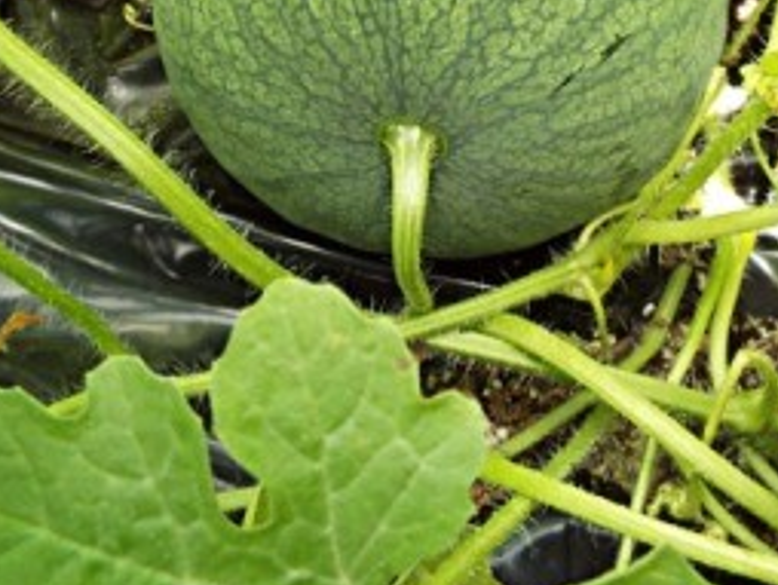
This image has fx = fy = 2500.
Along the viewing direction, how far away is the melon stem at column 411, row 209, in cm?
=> Roughly 71.1 centimeters.
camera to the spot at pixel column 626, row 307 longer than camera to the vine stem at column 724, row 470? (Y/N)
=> Y.
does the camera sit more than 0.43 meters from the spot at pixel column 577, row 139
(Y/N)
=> Y.
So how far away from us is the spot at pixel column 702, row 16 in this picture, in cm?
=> Roughly 74.1 centimeters.
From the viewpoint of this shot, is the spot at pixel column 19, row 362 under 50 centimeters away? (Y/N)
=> N.
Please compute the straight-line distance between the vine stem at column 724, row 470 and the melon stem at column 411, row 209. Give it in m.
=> Roughly 0.115 meters.
